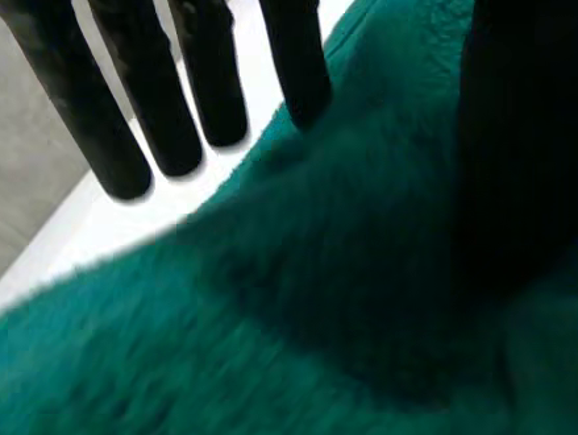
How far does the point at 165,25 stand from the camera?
68.8 cm

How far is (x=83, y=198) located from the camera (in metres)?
0.539

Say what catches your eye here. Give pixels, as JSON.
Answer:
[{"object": "towel", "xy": [254, 410]}]

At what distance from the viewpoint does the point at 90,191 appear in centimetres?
54.3

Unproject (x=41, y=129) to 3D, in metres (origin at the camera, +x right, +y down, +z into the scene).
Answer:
(-0.284, -0.101, 0.590)

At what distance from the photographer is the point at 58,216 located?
1.864 feet

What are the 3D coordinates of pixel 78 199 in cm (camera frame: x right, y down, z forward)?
(-22.5, -1.9, 54.9)

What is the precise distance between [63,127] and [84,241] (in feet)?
0.771

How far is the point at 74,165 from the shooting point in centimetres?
61.2

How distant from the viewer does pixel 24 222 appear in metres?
0.578

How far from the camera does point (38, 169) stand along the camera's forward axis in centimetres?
58.7

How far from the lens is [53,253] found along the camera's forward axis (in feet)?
1.567
